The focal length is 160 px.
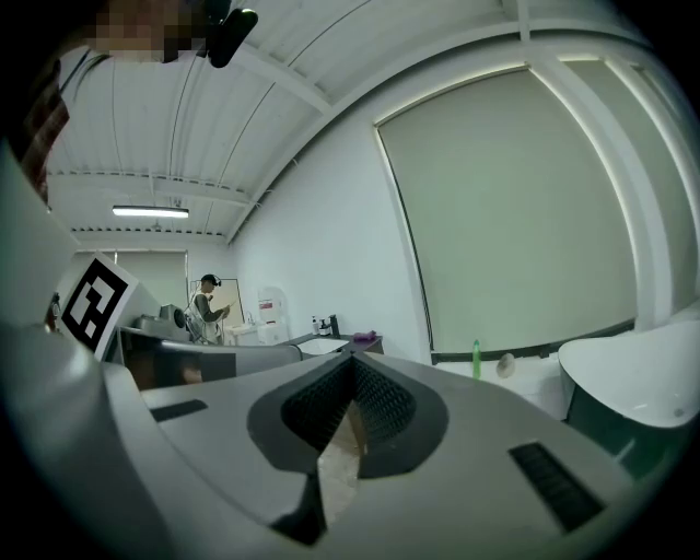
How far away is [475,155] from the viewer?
821mm

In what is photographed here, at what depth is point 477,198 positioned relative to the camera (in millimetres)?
861

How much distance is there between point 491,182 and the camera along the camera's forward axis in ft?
2.587

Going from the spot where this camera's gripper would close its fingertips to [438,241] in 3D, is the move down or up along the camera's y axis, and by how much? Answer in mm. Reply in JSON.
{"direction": "up", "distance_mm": 295}

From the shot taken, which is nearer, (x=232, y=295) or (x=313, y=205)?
(x=313, y=205)

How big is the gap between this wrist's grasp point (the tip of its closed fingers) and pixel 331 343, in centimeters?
115.9

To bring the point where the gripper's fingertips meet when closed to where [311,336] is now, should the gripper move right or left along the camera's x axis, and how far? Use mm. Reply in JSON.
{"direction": "left", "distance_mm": 379}

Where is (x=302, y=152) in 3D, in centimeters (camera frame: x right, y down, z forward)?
(-59.5, -147.6, 166.1)

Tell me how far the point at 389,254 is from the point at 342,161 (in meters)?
0.954

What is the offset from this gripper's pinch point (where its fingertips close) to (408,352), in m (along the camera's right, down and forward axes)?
(0.382, 0.458, 0.916)

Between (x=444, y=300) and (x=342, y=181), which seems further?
(x=342, y=181)

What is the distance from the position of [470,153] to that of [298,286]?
192.8cm

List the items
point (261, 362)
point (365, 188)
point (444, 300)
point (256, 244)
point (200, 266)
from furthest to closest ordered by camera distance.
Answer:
point (200, 266), point (256, 244), point (365, 188), point (444, 300), point (261, 362)

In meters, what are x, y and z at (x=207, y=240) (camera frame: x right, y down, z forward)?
(-3.569, -0.896, 3.262)

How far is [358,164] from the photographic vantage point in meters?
1.194

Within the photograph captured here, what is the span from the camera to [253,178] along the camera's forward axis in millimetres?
2068

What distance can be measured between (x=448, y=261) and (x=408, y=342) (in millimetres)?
601

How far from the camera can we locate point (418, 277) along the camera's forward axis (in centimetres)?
113.9

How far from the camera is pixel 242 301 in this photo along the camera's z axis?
3.168m

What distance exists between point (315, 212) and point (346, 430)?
171.4cm

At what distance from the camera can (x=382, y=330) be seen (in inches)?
44.97

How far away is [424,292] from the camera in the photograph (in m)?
1.126

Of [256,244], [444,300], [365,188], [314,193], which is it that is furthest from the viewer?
[256,244]

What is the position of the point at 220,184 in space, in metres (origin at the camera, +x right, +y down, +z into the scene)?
(-2.015, -1.409, 1.939)

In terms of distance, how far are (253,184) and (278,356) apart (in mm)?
2967

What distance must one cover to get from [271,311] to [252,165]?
1980 millimetres

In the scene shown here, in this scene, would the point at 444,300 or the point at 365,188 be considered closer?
the point at 444,300
